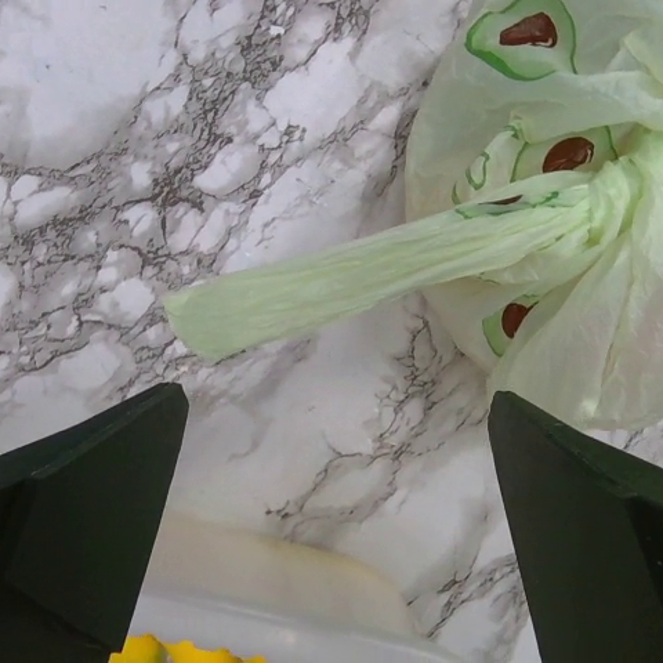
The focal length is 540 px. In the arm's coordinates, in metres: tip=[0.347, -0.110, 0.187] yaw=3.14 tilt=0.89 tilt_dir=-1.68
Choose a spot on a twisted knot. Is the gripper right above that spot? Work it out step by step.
Twisted knot: at (607, 207)
Spot straight below the gripper: (305, 373)
Gap right in the image ~ 0.105 m
Gap up in the image ~ 0.067 m
Image right, in the arm's axes = (cos(yaw), sin(yaw)) = (cos(3.14), sin(3.14)) = (-1.000, 0.002)
Image up, in the arm's axes = (-sin(yaw), cos(yaw)) = (-0.002, -1.000)
Move = gap right * image right + gap up * image up = 0.105 * (-1.000, 0.002) + 0.067 * (-0.002, -1.000) = (-0.105, -0.067) m
New position = tip + move = (0.347, -0.110) + (-0.105, -0.067) = (0.242, -0.177) m
Length of the move = sqrt((-0.105)**2 + (-0.067)**2) = 0.125 m
Lined up (within 0.02 m)? 0.125 >= 0.02, so no
